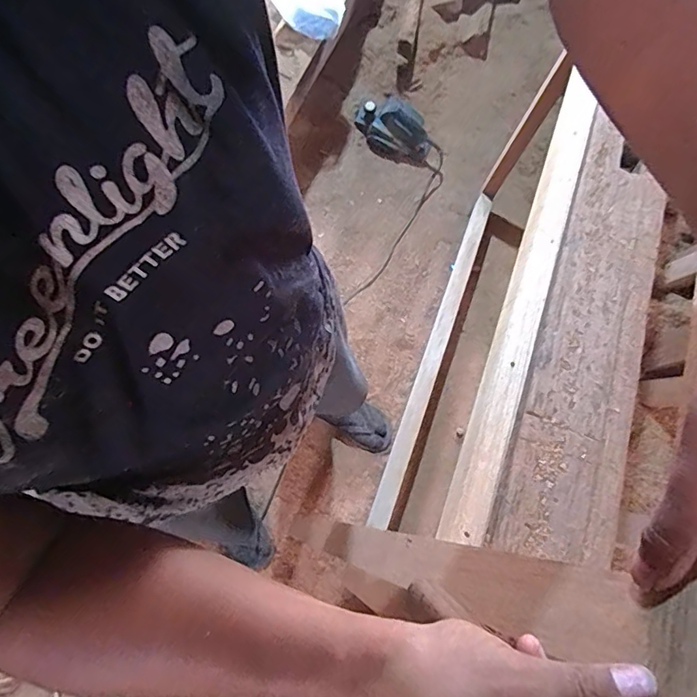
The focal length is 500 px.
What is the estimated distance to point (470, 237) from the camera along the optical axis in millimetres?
1538

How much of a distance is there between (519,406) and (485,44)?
1617 millimetres

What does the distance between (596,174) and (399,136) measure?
1.007 m

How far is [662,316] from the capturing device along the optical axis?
1143mm

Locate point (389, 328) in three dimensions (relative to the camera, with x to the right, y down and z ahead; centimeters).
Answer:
(12.1, -5.9, 148.2)

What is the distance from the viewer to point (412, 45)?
5.517 ft

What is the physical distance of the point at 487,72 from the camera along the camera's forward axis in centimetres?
174.5

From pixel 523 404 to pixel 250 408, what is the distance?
1.247ft

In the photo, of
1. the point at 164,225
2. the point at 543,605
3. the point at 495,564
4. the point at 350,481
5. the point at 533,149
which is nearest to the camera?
the point at 164,225

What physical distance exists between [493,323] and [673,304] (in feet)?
1.522

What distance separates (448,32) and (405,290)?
934 millimetres

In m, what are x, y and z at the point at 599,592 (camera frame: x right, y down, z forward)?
(0.144, 0.141, 0.287)

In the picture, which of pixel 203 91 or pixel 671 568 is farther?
pixel 671 568

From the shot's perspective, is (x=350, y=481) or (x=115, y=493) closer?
(x=115, y=493)

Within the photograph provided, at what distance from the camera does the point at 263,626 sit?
290 mm

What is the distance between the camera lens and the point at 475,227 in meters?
1.527

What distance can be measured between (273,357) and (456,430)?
1035 mm

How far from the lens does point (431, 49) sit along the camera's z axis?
1698 mm

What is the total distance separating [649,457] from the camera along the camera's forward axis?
107.0 centimetres

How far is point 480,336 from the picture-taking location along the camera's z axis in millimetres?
1492

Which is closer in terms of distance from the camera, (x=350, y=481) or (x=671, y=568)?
(x=671, y=568)

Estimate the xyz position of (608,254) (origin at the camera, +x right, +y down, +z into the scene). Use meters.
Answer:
(0.363, -0.131, 0.694)

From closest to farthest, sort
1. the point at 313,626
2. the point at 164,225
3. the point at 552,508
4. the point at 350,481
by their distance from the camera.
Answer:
the point at 164,225 → the point at 313,626 → the point at 552,508 → the point at 350,481
